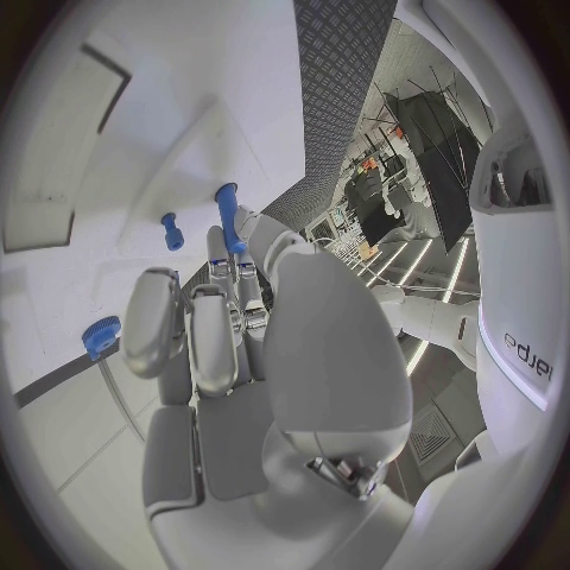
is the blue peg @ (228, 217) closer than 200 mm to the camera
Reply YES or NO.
YES

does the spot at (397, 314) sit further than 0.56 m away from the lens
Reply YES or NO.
NO

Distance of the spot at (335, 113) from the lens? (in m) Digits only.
0.115

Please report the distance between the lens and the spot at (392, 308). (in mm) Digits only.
364

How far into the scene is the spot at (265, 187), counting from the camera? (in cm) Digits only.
16.6

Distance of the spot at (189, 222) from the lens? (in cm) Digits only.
12.4

